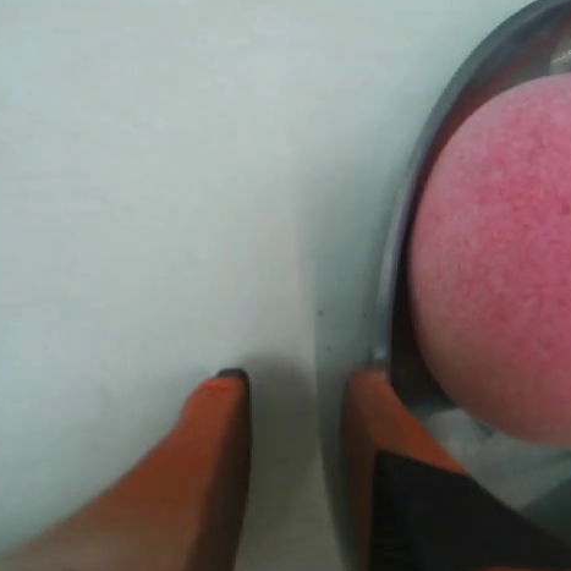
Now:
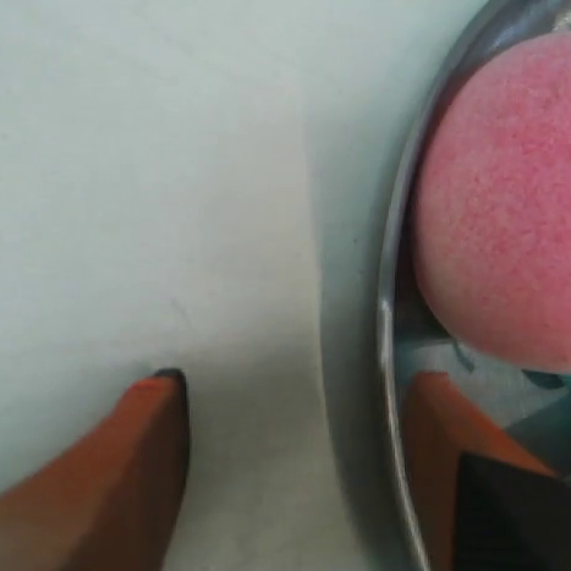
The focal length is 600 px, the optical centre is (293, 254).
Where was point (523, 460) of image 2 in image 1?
on the gripper
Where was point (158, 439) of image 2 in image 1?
on the gripper
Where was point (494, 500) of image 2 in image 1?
on the gripper
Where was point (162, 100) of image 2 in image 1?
[79, 131]
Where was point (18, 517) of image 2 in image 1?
on the gripper
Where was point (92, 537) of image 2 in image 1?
on the gripper
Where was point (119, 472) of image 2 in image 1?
on the gripper
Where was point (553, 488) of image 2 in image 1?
on the gripper
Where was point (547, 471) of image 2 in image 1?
on the gripper
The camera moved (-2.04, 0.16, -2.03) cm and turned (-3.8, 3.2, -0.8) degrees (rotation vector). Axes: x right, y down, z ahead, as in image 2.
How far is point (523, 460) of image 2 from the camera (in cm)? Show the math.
In image 1: it moves with the camera, so can't triangulate
Depth by eye ~ 8.5 cm
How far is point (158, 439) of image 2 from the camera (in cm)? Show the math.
In image 1: it moves with the camera, so can't triangulate
Depth by eye ~ 9.6 cm
